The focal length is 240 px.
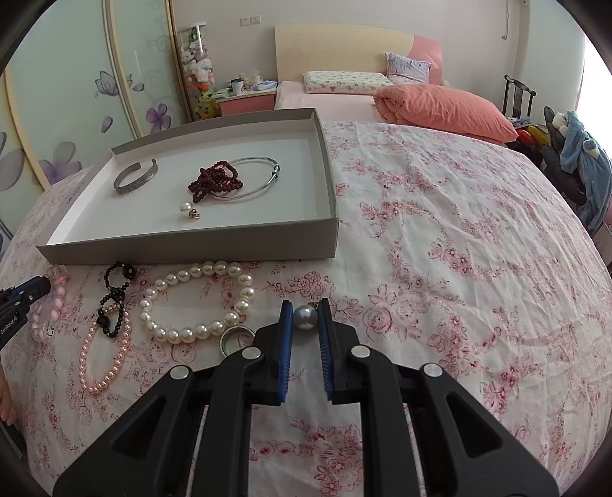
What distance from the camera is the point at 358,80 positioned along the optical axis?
1367mm

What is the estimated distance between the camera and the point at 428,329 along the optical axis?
0.118 meters

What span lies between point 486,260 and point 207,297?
0.673 ft

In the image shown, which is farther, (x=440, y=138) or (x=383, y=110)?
(x=383, y=110)

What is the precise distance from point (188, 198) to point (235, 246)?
105 mm

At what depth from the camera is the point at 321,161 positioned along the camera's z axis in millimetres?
208

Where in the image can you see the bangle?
(264, 180)

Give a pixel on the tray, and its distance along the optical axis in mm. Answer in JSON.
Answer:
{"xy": [191, 245], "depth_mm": 134}

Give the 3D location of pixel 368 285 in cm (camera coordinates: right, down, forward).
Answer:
(3.9, 2.3, 14.0)

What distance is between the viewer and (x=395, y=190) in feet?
0.652

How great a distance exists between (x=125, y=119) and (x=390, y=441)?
1.730m

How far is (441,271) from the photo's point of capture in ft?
0.468

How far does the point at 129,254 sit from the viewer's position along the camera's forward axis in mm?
141

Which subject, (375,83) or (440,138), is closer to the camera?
(440,138)

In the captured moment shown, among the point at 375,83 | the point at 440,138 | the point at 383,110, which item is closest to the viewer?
the point at 440,138

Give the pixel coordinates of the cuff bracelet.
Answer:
(137, 178)

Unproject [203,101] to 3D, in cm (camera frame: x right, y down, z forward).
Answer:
(-87.4, -125.7, 159.3)

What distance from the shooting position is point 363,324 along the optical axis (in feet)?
0.407

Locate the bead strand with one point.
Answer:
(214, 182)

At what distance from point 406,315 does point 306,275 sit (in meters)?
0.067

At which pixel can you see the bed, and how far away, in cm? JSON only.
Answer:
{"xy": [459, 229], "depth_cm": 16.7}

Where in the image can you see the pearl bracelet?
[199,298]

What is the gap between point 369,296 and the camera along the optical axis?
5.32 inches
